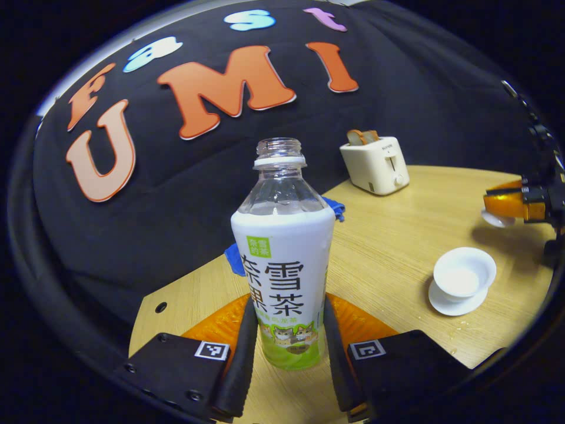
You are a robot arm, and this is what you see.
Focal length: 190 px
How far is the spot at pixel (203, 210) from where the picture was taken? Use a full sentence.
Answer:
The spot at pixel (203, 210) has a depth from the camera of 0.441 m.
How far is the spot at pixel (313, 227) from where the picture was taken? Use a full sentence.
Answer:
The spot at pixel (313, 227) has a depth from the camera of 0.085 m.
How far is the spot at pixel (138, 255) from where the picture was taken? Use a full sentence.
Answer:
The spot at pixel (138, 255) has a depth from the camera of 0.393 m.
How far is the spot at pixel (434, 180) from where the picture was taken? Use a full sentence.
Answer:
The spot at pixel (434, 180) has a depth from the camera of 0.401 m.
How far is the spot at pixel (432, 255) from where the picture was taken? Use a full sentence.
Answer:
The spot at pixel (432, 255) has a depth from the camera of 0.210 m.
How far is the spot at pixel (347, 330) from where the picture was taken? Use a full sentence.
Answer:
The spot at pixel (347, 330) has a depth from the camera of 0.081 m.
